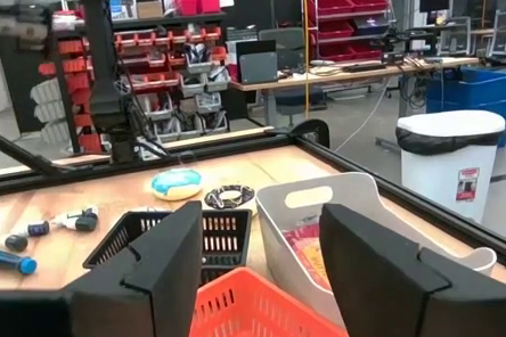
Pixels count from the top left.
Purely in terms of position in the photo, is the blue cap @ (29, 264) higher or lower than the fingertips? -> In the photo, the blue cap @ (29, 264) appears lower than the fingertips.
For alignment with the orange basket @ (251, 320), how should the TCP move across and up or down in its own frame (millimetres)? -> To center the orange basket @ (251, 320) on the tool axis, the gripper moves 10 millimetres to the right and 175 millimetres down.
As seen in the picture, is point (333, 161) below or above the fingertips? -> In the picture, point (333, 161) is above the fingertips.
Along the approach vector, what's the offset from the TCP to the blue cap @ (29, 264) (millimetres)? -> Close to 249 millimetres.
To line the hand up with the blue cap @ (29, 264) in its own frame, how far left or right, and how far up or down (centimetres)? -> To center the blue cap @ (29, 264) on the tool axis, the gripper moves 23.3 centimetres to the left and 20.9 centimetres down.
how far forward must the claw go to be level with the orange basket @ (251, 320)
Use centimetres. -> Approx. 13.5 centimetres.
